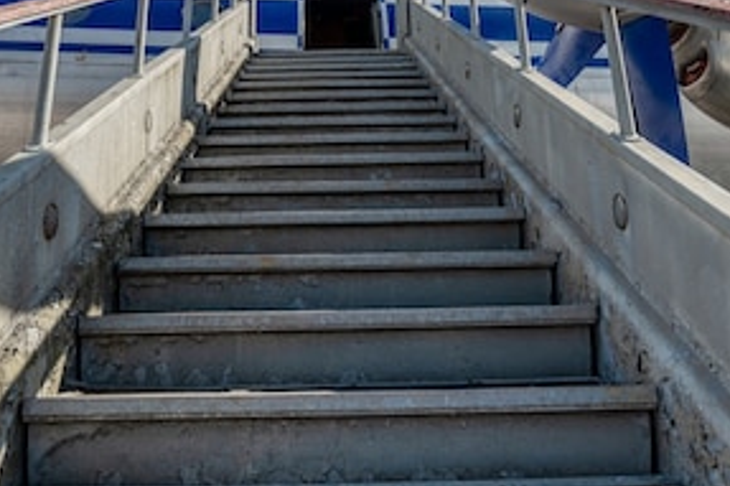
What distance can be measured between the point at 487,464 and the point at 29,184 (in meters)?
1.57

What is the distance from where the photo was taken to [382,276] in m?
2.76

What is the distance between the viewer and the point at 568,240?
8.72ft

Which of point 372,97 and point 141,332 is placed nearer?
point 141,332

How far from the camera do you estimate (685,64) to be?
420 centimetres

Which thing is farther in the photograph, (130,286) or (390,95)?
(390,95)

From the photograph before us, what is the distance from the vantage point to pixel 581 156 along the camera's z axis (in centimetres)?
272

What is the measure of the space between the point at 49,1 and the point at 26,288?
0.98 meters

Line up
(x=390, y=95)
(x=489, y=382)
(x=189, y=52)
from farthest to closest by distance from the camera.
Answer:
(x=390, y=95) → (x=189, y=52) → (x=489, y=382)

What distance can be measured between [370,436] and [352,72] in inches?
177

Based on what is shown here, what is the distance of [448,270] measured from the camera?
9.00 ft

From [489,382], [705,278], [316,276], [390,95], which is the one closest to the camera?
[705,278]

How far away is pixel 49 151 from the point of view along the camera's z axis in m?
2.46

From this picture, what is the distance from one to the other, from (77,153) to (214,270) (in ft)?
2.16

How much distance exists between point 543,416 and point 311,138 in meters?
2.57

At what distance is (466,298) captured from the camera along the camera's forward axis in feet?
8.98

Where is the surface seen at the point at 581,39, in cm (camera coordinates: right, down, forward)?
(153, -145, 508)

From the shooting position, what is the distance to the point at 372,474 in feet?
6.63

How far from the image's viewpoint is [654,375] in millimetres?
2046

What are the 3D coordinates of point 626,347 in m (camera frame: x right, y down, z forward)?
(0.77, 0.30, 2.20)

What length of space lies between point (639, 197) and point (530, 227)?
81 cm

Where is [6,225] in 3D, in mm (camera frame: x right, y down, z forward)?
(-1024, -57, 2108)
